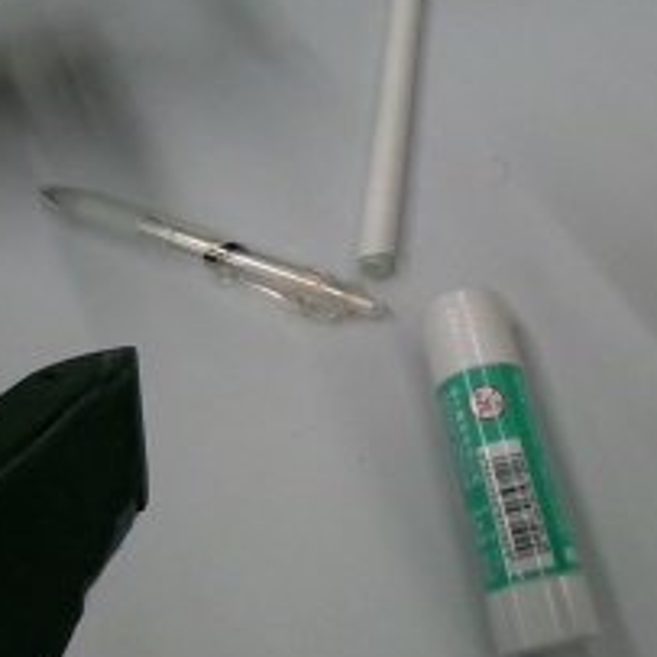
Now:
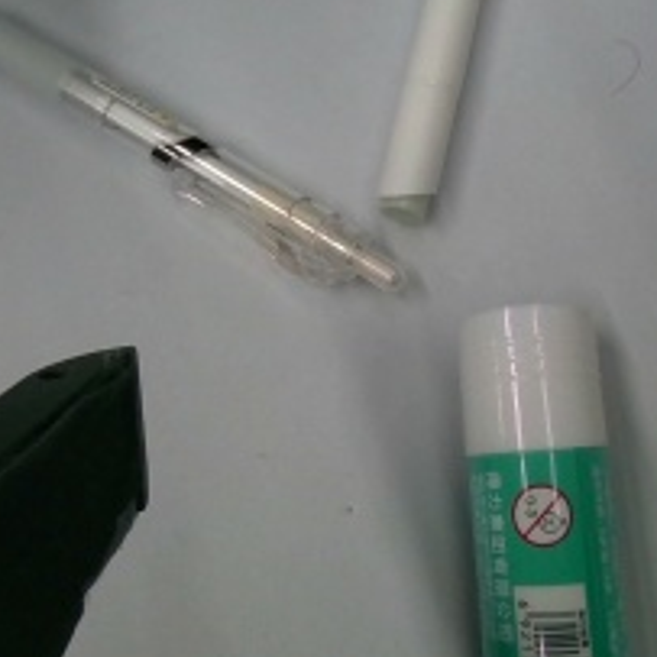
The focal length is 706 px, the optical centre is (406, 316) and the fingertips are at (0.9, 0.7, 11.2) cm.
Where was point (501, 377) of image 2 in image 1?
[446, 331]
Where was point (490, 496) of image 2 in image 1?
[452, 402]
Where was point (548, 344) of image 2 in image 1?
[471, 308]
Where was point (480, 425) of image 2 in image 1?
[440, 364]
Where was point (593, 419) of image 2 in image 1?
[507, 348]
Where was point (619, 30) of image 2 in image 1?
[494, 154]
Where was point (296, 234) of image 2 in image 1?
[306, 290]
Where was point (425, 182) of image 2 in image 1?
[387, 246]
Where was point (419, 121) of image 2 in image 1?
[378, 213]
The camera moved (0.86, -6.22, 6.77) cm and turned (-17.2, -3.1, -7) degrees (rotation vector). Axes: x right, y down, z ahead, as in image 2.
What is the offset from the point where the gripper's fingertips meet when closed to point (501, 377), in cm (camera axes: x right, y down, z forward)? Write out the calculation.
In image 1: (446, 331)
Lens distortion: small
Without the rotation = (446, 331) rotated by (17.2, 3.1, 7) degrees = (498, 121)
Disparity in y = 121 - 377 = -256 px
Pixels from centre = 121 - 316 = -195 px
Depth = (focal length × move down - pixels from centre × move ahead) / disparity = (706 × (-6.22) - (-195) × 6.77) / (-256) = (-4391.32 - (-1320.15)) / (-256) = -3071.17 / (-256) = 12.0 cm
Right of the camera = (x - centre x) × depth / focal length = (501 - 406) × 12.0 / 706 = 1.6 cm
Down from the camera = (y - centre y) × depth / focal length = (377 - 316) × 12.0 / 706 = 1.0 cm
From the fingertips = (right, down, depth) - fingertips = (1.6, 1.0, 12.0) - (0.9, 0.7, 11.2) = (0.7, 0.3, 0.8) cm
If I closed now, would that point be between the fingertips? maybe
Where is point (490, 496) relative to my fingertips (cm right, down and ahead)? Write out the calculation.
In image 1: (452, 402)
Lens distortion: small
Without the rotation = (452, 402) rotated by (17.2, 3.1, 7) degrees = (493, 196)
Disparity in y = 196 - 496 = -300 px
Pixels from centre = 196 - 316 = -120 px
Depth = (focal length × move down - pixels from centre × move ahead) / disparity = (706 × (-6.22) - (-120) × 6.77) / (-300) = (-4391.32 - (-812.4)) / (-300) = -3578.92 / (-300) = 11.9 cm
Right of the camera = (x - centre x) × depth / focal length = (490 - 406) × 11.9 / 706 = 1.4 cm
Down from the camera = (y - centre y) × depth / focal length = (496 - 316) × 11.9 / 706 = 3.0 cm
From the fingertips = (right, down, depth) - fingertips = (1.4, 3.0, 11.9) - (0.9, 0.7, 11.2) = (0.5, 2.3, 0.7) cm
If I closed now, would that point be between the fingertips? no
